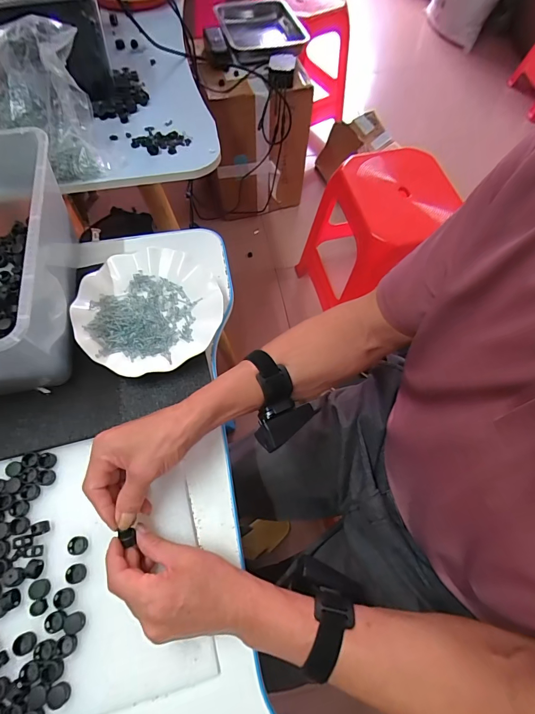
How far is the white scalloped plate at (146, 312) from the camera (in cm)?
47.1
